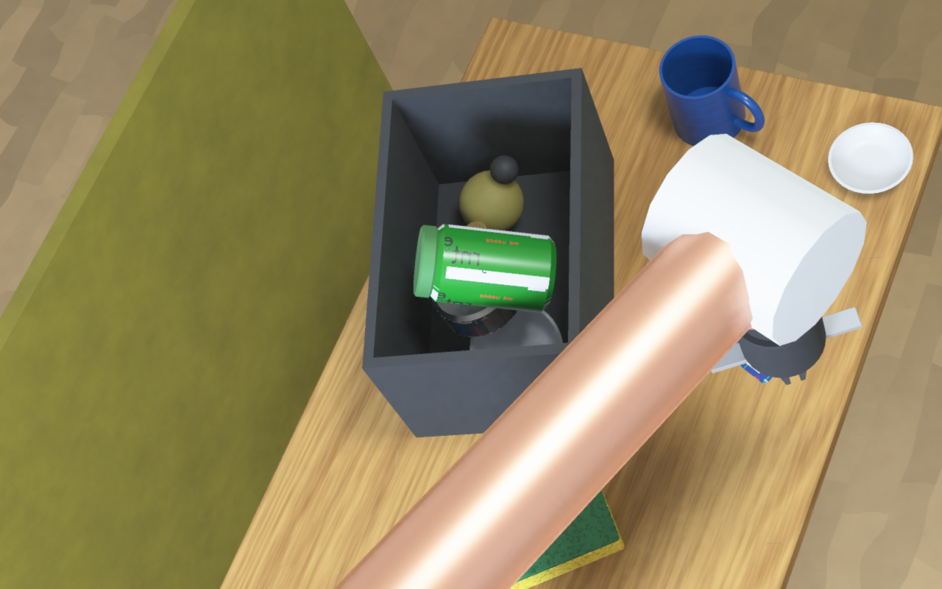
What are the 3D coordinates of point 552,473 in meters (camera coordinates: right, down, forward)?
(0.052, 0.113, 1.008)

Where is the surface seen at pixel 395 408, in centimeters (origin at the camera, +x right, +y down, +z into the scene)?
(-7.2, 10.9, 151.9)

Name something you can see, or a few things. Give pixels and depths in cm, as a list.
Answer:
- ball [491,202]: 161.0 cm

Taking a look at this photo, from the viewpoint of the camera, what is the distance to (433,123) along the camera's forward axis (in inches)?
63.14

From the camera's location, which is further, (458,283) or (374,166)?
(374,166)

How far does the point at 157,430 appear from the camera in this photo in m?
1.80

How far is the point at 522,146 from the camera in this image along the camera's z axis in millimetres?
1635

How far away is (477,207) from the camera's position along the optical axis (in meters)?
1.61

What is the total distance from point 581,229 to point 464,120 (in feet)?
0.71

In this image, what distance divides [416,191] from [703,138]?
0.30 metres

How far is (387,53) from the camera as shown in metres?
2.94

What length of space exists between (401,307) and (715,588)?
0.40 m

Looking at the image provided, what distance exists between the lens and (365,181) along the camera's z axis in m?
2.09

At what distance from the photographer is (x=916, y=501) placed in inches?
91.06

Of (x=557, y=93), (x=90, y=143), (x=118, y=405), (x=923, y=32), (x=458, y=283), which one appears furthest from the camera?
(x=90, y=143)

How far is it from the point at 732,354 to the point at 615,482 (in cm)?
27.3

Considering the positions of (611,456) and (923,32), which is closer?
(611,456)

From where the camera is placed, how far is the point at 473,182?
1.62m
